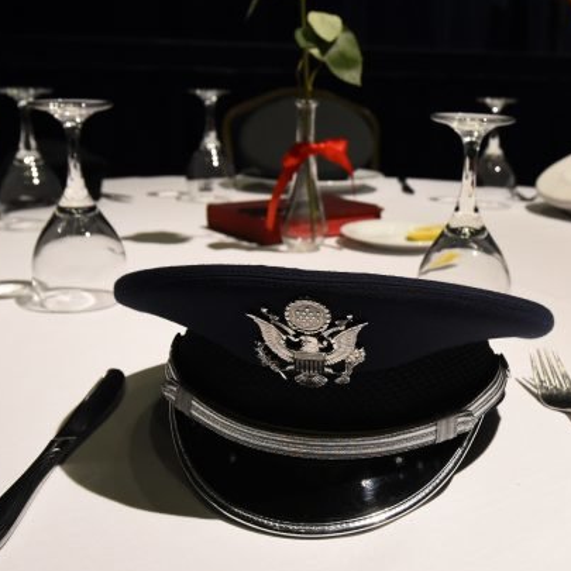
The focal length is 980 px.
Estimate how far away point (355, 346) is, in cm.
53.2
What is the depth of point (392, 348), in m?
0.533
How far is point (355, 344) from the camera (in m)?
0.532
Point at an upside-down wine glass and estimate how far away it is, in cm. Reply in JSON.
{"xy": [75, 229], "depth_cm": 80.1}
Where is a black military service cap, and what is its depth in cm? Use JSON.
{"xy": [323, 387], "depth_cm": 54.2}
